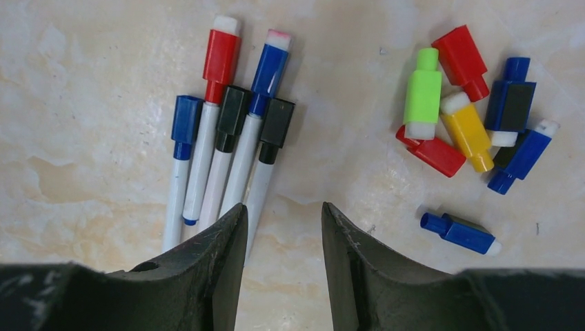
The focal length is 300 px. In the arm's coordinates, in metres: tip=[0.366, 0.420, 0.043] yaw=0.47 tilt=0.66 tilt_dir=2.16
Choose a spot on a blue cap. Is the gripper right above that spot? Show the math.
Blue cap: pixel (273, 58)
Where the gripper would land: (288, 195)
Error right in the picture ≈ -0.006 m
Error up in the picture ≈ 0.072 m
Picture right, in the arm's axes = (cos(yaw), sin(yaw)) = (cos(0.47), sin(0.47)) = (0.892, 0.453)
Picture up, in the arm's axes = (-sin(yaw), cos(yaw)) = (-0.453, 0.892)
Move = error right × picture right + error up × picture up = -0.006 × (0.892, 0.453) + 0.072 × (-0.453, 0.892) = (-0.038, 0.062) m
New position = tip + move = (0.366, 0.420) + (-0.038, 0.062) = (0.328, 0.482) m
Distance to move = √((-0.038)² + 0.062²) = 0.073 m
Lined up (within 0.02 m)? 0.073 ≥ 0.02, so no
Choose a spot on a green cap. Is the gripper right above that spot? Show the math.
Green cap: pixel (427, 60)
Where the gripper would land: (288, 195)
Error right in the picture ≈ 0.064 m
Error up in the picture ≈ 0.071 m
Picture right, in the arm's axes = (cos(yaw), sin(yaw)) = (cos(0.47), sin(0.47)) = (0.892, 0.453)
Picture up, in the arm's axes = (-sin(yaw), cos(yaw)) = (-0.453, 0.892)
Move = error right × picture right + error up × picture up = 0.064 × (0.892, 0.453) + 0.071 × (-0.453, 0.892) = (0.025, 0.092) m
New position = tip + move = (0.366, 0.420) + (0.025, 0.092) = (0.391, 0.512) m
Distance to move = √(0.025² + 0.092²) = 0.095 m
Lined up (within 0.02 m)? 0.095 ≥ 0.02, so no
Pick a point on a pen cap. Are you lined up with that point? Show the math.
Pen cap: pixel (517, 63)
Where the gripper would land: (288, 195)
Error right in the picture ≈ 0.104 m
Error up in the picture ≈ 0.070 m
Picture right, in the arm's axes = (cos(yaw), sin(yaw)) = (cos(0.47), sin(0.47)) = (0.892, 0.453)
Picture up, in the arm's axes = (-sin(yaw), cos(yaw)) = (-0.453, 0.892)
Move = error right × picture right + error up × picture up = 0.104 × (0.892, 0.453) + 0.070 × (-0.453, 0.892) = (0.061, 0.110) m
New position = tip + move = (0.366, 0.420) + (0.061, 0.110) = (0.427, 0.530) m
Distance to move = √(0.061² + 0.110²) = 0.126 m
Lined up (within 0.02 m)? 0.126 ≥ 0.02, so no
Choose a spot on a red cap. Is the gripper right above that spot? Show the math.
Red cap: pixel (433, 151)
Where the gripper would land: (288, 195)
Error right in the picture ≈ 0.071 m
Error up in the picture ≈ 0.029 m
Picture right, in the arm's axes = (cos(yaw), sin(yaw)) = (cos(0.47), sin(0.47)) = (0.892, 0.453)
Picture up, in the arm's axes = (-sin(yaw), cos(yaw)) = (-0.453, 0.892)
Move = error right × picture right + error up × picture up = 0.071 × (0.892, 0.453) + 0.029 × (-0.453, 0.892) = (0.050, 0.058) m
New position = tip + move = (0.366, 0.420) + (0.050, 0.058) = (0.416, 0.478) m
Distance to move = √(0.050² + 0.058²) = 0.077 m
Lined up (within 0.02 m)? 0.077 ≥ 0.02, so no
